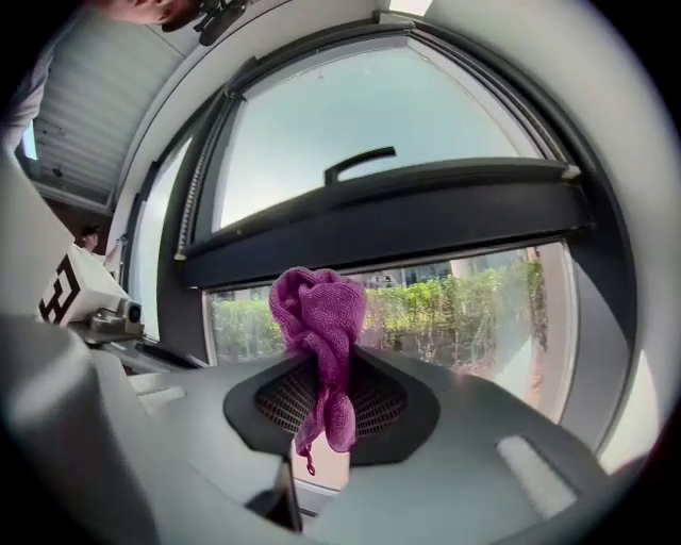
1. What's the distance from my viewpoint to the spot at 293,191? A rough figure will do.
Maybe 30 cm.
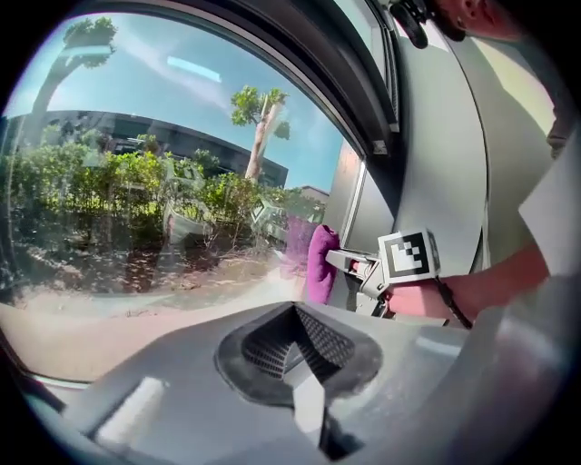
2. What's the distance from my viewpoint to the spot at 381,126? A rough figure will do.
Maybe 24 cm.
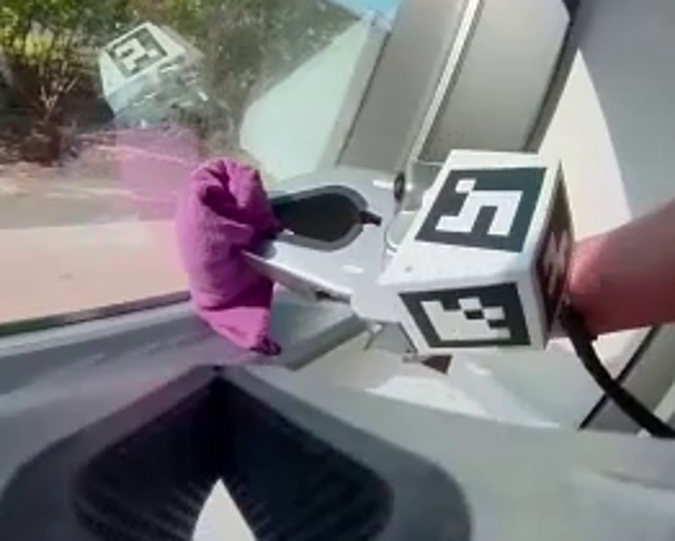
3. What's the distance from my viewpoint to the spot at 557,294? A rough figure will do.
Maybe 18 cm.
